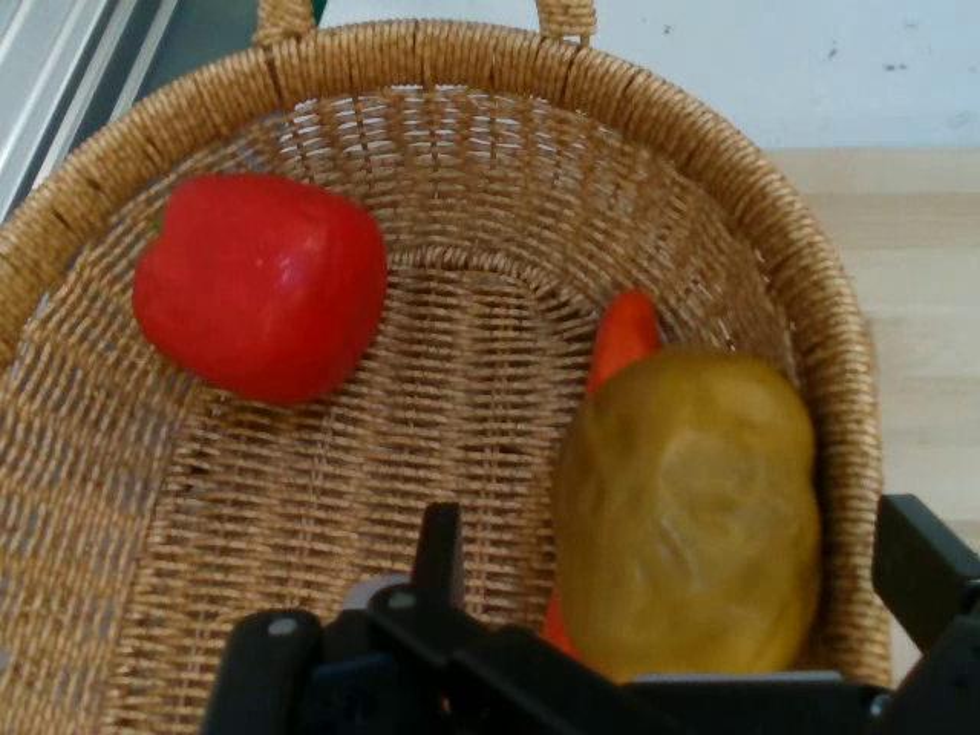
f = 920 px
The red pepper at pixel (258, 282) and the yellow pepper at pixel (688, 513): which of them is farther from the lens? the red pepper
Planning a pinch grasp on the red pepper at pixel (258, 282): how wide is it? 7.4 cm
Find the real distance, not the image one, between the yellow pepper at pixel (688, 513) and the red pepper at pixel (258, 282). 14.2 cm
